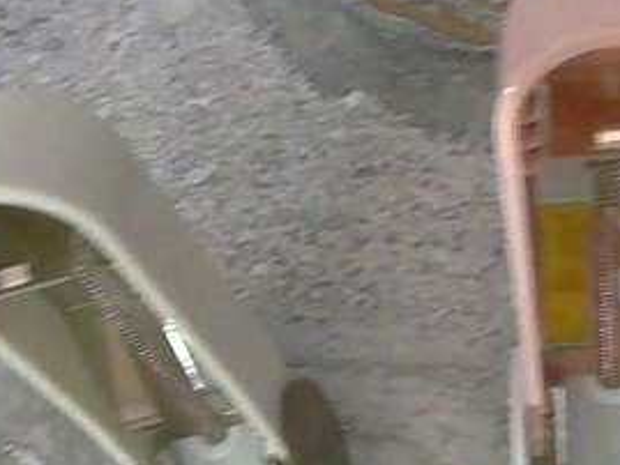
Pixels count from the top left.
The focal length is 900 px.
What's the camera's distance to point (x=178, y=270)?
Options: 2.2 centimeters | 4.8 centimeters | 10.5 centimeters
10.5 centimeters
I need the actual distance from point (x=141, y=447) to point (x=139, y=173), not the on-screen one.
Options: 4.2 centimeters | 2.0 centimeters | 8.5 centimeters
4.2 centimeters
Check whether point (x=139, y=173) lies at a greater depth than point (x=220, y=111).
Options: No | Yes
No
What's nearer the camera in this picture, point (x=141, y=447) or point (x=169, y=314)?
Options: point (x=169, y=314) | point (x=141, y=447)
point (x=169, y=314)
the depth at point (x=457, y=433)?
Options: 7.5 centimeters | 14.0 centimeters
14.0 centimeters
